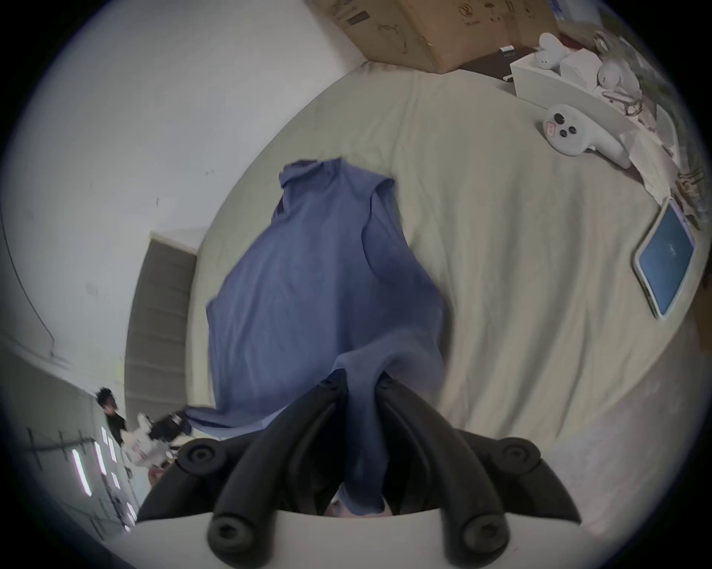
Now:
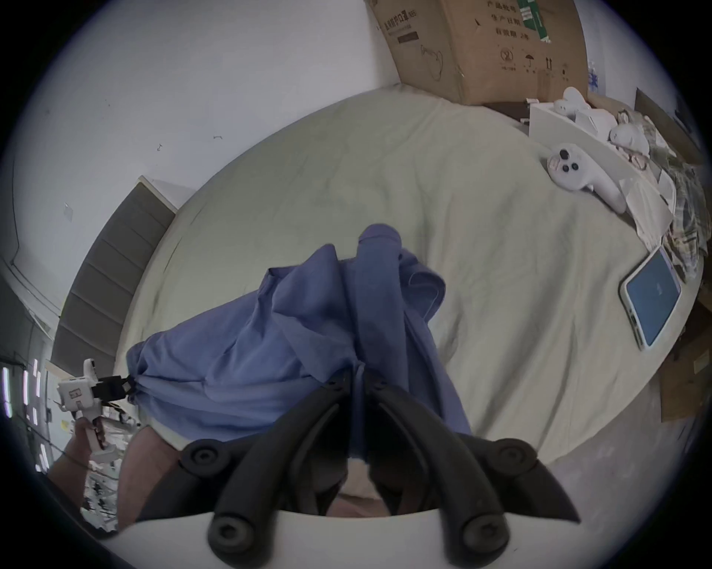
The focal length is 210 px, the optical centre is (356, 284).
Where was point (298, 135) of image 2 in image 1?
[288, 148]
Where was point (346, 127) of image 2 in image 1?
[333, 129]
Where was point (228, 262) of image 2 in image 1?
[271, 300]
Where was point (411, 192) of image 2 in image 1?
[420, 199]
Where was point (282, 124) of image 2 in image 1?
[267, 138]
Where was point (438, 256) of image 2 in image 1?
[458, 267]
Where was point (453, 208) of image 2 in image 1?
[464, 210]
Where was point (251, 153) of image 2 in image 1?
[249, 177]
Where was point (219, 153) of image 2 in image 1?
[217, 185]
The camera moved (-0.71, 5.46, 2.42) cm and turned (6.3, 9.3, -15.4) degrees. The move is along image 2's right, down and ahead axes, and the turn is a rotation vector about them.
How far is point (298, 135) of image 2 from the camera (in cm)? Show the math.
In image 1: (288, 148)
Lens distortion: too large to triangulate
Depth: about 57.3 cm
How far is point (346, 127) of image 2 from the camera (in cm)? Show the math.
In image 1: (333, 129)
Lens distortion: too large to triangulate
Depth: about 44.4 cm
